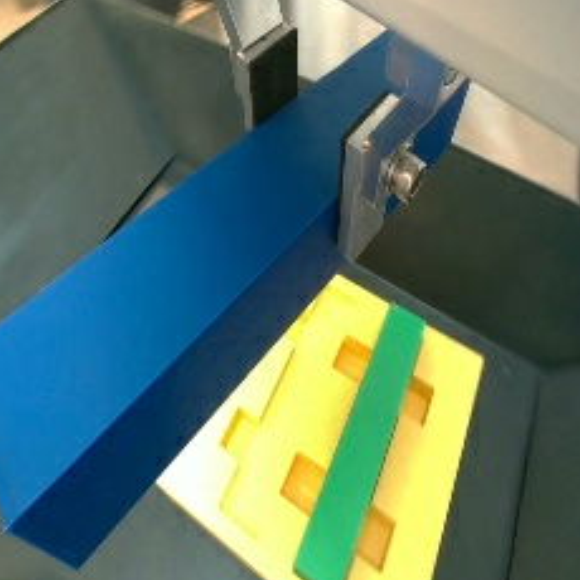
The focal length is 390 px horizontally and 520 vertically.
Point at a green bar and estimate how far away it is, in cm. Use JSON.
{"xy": [329, 548], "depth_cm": 29.6}
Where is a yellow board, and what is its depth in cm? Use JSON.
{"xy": [255, 470], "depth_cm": 35.2}
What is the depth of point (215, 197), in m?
0.132
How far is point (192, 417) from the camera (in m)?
0.119
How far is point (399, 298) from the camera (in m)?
0.486
